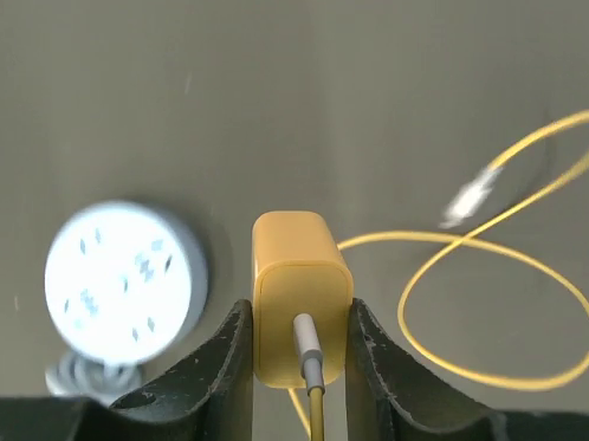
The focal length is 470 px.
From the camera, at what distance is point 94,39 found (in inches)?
12.83

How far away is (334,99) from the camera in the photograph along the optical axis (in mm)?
296

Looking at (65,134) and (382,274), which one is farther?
(65,134)

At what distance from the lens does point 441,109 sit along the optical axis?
28.4cm

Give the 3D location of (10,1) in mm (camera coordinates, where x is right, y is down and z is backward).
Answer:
(-197, -151, -337)

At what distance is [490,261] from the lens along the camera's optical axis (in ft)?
0.923

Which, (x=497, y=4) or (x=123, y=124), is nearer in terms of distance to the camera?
(x=497, y=4)

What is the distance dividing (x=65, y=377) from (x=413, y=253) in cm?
23.6

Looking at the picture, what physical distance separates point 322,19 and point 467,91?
101 millimetres

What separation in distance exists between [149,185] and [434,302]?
0.206m

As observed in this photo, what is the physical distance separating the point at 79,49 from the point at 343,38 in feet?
0.593

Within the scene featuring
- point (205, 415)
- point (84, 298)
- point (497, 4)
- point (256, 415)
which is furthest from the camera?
point (84, 298)

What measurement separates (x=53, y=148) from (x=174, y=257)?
128mm

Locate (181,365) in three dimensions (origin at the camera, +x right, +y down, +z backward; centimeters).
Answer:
(-2.2, 2.9, -9.1)

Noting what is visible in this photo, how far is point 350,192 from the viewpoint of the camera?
0.296 metres

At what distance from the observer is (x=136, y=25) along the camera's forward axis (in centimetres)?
31.9

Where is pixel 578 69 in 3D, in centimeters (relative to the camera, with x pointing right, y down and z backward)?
(16.8, -8.9, -26.7)

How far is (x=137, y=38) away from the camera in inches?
12.59

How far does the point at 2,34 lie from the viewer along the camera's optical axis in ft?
1.113

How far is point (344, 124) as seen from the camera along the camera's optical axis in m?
0.295

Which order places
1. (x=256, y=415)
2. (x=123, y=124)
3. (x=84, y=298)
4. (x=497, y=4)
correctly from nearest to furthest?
(x=256, y=415) < (x=497, y=4) < (x=84, y=298) < (x=123, y=124)

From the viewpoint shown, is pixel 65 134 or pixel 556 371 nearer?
pixel 556 371

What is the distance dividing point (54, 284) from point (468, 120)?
283 mm
